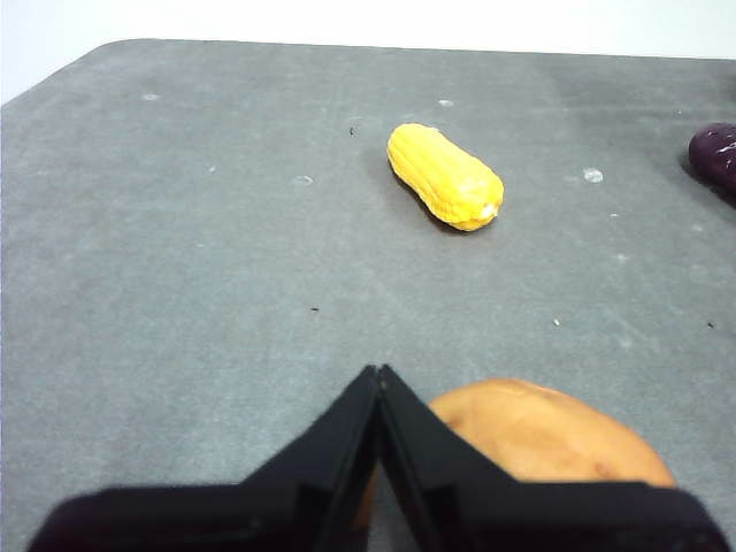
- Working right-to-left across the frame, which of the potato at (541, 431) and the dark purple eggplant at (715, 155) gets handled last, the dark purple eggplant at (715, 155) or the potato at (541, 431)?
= the potato
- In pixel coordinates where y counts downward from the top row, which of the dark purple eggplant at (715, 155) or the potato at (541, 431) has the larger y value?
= the potato
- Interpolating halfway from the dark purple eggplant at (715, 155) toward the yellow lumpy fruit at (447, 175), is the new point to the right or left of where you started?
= left
